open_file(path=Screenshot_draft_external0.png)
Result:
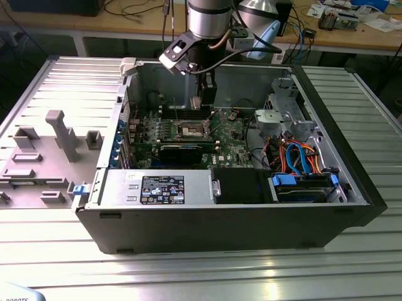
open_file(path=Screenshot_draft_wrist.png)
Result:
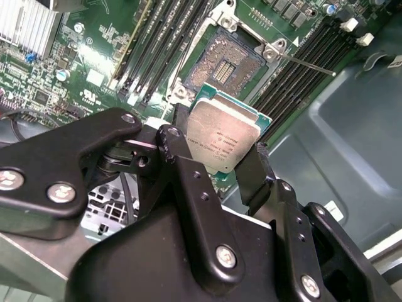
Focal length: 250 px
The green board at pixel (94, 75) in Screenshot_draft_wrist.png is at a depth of 22.4cm.
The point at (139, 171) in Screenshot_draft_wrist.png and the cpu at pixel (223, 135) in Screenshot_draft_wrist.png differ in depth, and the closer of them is the point at (139, 171) in Screenshot_draft_wrist.png.
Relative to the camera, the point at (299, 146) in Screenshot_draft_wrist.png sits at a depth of 23.2cm.
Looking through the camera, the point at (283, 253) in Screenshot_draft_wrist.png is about 7.9cm away.
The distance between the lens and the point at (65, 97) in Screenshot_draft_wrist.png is 23.4cm.
